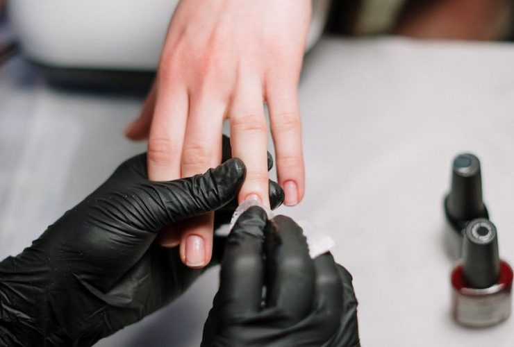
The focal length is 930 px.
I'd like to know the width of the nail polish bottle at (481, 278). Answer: 3.1 centimetres
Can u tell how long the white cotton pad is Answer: 4.8 centimetres
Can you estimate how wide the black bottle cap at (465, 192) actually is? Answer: 1.7 centimetres
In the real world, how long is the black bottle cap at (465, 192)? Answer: 4.2 centimetres
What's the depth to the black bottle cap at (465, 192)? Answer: 49.5 centimetres
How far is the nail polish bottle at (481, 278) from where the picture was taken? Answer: 47.4 centimetres
